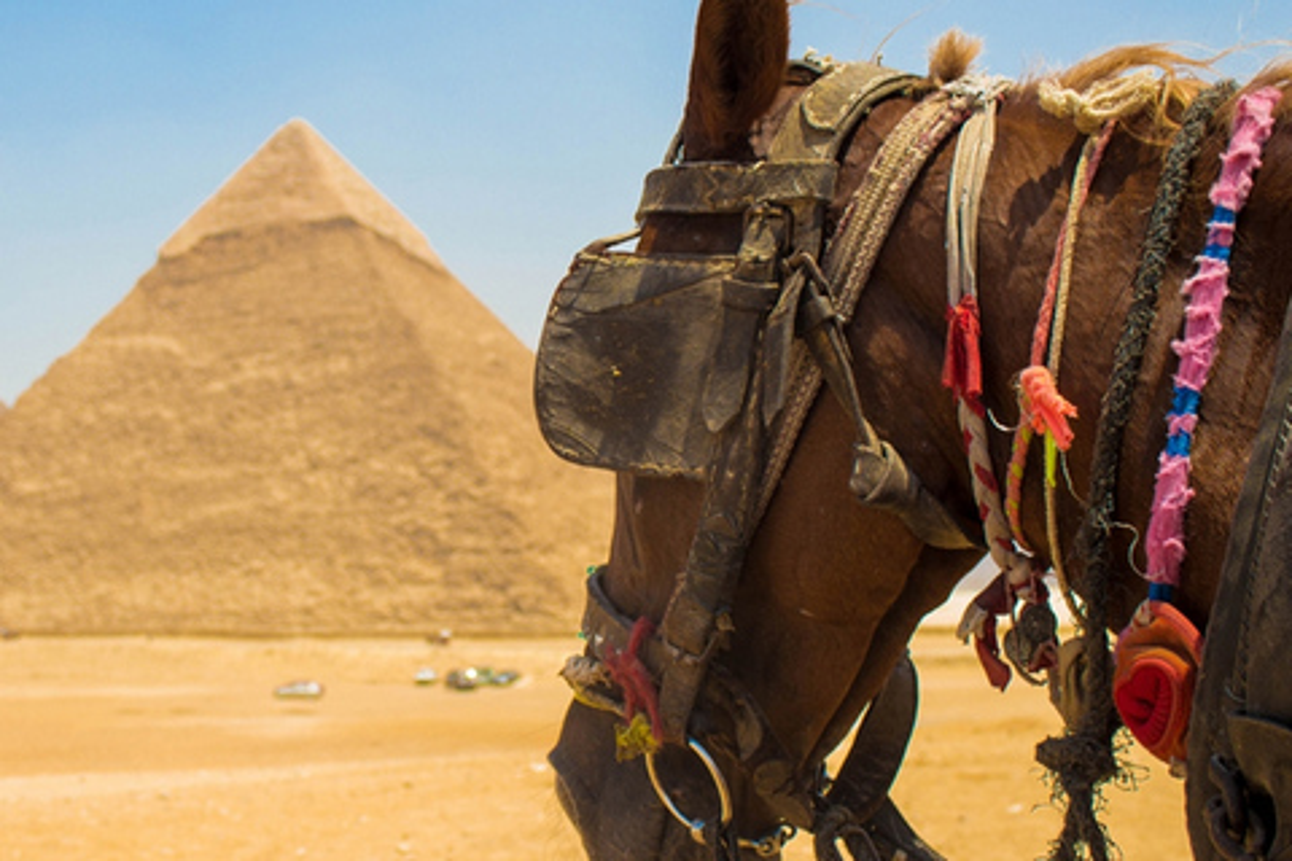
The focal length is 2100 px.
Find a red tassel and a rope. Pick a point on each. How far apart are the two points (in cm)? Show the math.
Red tassel: at (964, 351), depth ≈ 145.5 cm
Rope: at (970, 343), depth ≈ 144.3 cm
Gap across the image ≈ 0.5 cm
Depth gap = 145.5 - 144.3 = 1.2 cm
Straight-line distance = sqrt(gap across the image^2 + depth gap^2) = sqrt(0.5^2 + 1.2^2) = 1.3 cm
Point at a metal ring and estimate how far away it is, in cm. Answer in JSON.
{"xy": [717, 784], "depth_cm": 164.2}
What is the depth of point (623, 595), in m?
1.695
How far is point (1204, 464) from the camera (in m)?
1.340
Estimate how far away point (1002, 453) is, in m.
1.469
